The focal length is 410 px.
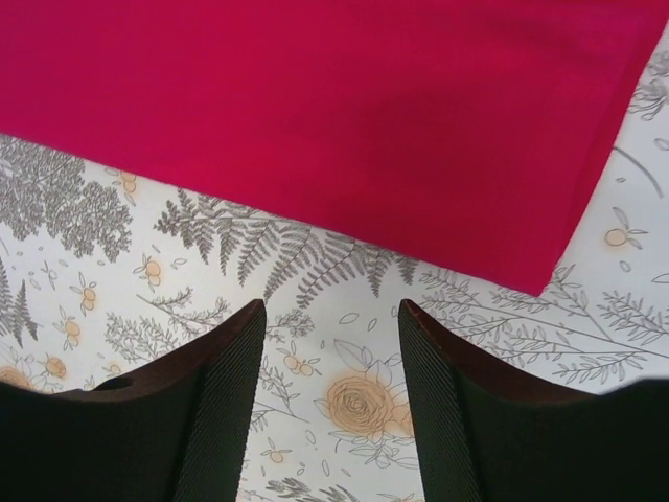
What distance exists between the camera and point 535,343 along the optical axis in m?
0.207

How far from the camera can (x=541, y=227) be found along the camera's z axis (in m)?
0.188

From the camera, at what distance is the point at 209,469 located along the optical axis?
8.7 cm

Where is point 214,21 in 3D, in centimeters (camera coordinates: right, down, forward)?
(-5.8, -11.4, 19.7)

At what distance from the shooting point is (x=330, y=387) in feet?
0.815

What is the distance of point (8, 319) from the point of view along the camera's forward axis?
310 millimetres

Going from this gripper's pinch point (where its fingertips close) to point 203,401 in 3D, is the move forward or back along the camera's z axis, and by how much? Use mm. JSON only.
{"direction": "back", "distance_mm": 67}

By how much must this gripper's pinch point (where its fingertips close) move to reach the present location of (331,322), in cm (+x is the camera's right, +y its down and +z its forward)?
(0.0, 1.9, 8.6)

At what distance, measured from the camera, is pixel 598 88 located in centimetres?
16.8

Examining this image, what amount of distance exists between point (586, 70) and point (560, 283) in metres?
0.094

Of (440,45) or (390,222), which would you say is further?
(390,222)

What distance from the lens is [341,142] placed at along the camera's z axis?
0.661ft

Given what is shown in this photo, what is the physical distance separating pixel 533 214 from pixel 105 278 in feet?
0.857

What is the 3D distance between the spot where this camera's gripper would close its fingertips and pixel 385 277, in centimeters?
7.5

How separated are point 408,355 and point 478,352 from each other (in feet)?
0.134

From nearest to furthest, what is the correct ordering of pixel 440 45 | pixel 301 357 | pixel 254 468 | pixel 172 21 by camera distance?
pixel 440 45 < pixel 172 21 < pixel 301 357 < pixel 254 468

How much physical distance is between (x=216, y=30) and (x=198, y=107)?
0.124 feet

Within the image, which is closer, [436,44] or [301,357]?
[436,44]

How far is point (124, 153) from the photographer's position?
232 millimetres

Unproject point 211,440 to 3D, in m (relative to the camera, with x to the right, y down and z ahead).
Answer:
(-0.027, 0.040, 0.088)

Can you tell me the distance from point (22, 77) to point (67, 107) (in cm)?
3.3

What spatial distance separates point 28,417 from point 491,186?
0.615ft

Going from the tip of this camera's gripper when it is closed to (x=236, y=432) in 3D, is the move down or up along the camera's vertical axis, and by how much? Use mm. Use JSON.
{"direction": "down", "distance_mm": 28}

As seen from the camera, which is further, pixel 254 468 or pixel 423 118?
pixel 254 468

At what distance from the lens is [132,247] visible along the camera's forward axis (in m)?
0.258

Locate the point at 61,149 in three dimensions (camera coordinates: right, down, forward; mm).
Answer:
(-164, -64, 243)

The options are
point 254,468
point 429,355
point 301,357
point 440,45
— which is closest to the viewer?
point 429,355
